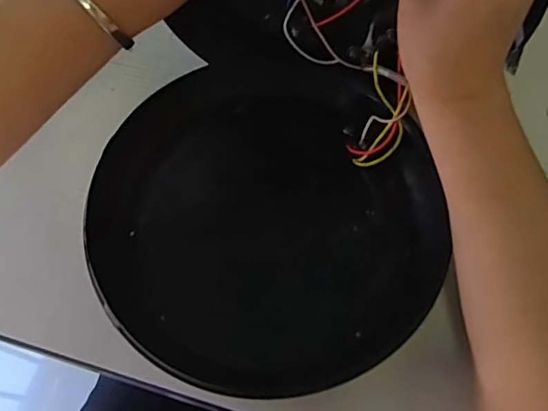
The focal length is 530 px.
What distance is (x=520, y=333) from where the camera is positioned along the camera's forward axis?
295 mm

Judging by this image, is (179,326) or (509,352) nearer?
(509,352)

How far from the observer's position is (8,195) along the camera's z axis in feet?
1.611

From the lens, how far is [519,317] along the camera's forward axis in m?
0.295

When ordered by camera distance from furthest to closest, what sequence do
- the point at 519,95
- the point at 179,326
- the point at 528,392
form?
the point at 519,95, the point at 179,326, the point at 528,392

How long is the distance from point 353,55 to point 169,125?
0.513 feet

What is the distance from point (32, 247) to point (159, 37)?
24.2cm

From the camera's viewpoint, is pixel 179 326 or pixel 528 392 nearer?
pixel 528 392

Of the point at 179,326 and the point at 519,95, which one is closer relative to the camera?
the point at 179,326

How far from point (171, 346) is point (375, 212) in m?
0.179

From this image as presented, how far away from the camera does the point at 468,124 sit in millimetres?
294

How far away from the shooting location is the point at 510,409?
0.986 ft

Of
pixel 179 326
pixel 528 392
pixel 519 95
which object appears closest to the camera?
pixel 528 392

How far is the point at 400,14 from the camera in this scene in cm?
29.8

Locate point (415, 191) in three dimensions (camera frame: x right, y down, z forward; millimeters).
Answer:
(108, -12, 404)

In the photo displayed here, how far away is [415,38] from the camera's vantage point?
0.292m

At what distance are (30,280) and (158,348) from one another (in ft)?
0.747

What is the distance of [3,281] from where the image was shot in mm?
516

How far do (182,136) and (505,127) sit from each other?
23.9cm

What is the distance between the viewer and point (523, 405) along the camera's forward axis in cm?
29.4

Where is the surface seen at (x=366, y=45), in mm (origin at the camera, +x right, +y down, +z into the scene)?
(74, -128, 410)

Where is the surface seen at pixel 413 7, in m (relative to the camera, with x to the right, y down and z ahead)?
(0.079, -0.112, 0.287)

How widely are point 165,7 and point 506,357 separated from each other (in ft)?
0.880
